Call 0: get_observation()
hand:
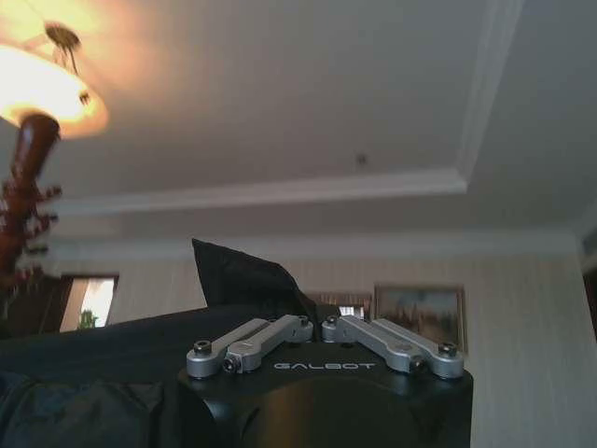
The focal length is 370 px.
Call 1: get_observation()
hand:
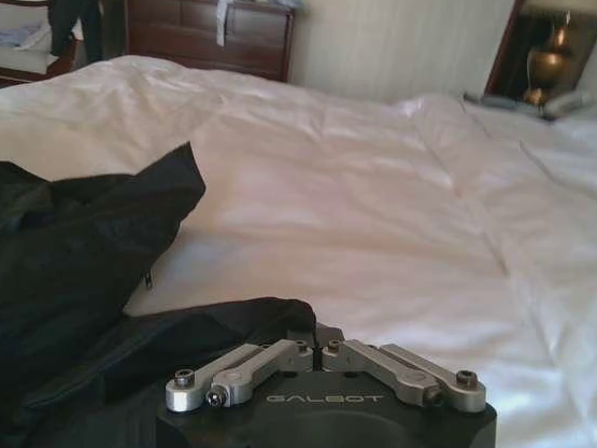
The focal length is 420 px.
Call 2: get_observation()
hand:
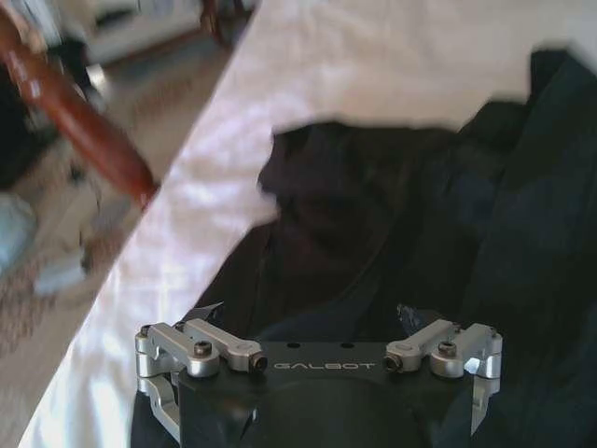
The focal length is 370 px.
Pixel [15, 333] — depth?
1.64 m
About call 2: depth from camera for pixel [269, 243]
0.44 m
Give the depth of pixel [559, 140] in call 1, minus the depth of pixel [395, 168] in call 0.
-1.51 m
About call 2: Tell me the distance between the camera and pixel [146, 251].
0.57 m
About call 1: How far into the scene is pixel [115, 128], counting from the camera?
0.82 m
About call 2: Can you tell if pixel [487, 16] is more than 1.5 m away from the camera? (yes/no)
no
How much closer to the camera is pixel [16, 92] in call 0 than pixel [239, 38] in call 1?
1.39 m
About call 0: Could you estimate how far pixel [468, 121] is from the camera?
2.14 m
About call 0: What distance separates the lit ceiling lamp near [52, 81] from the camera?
1.46 m
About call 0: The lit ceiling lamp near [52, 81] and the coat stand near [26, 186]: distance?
0.83 m
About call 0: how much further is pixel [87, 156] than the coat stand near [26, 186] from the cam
1.96 m
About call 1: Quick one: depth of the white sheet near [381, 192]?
0.72 m
